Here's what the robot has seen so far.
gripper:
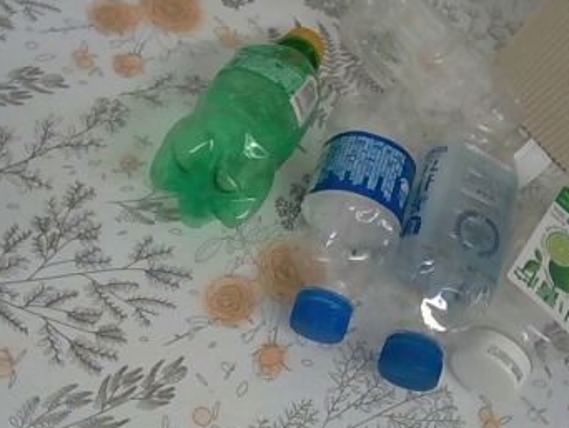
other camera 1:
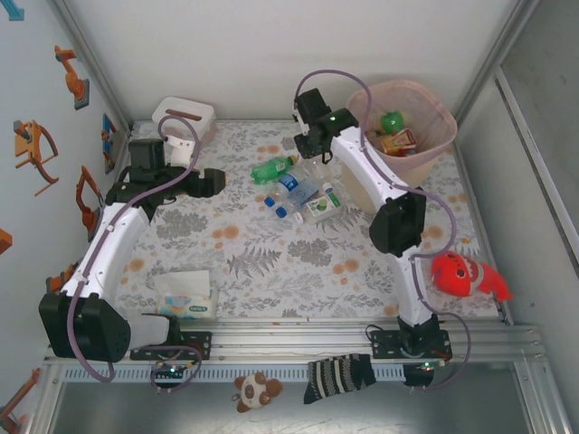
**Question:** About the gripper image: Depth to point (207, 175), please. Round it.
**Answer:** I'd estimate 32 centimeters.

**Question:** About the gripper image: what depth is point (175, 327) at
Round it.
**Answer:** Roughly 34 centimeters.

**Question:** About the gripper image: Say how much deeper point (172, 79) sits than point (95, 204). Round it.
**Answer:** Depth difference is 5 centimeters.

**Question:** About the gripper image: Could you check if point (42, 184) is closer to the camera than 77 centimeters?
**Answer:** Yes

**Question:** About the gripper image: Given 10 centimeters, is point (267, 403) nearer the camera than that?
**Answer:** No

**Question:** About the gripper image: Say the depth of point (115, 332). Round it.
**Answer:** That's 33 centimeters.

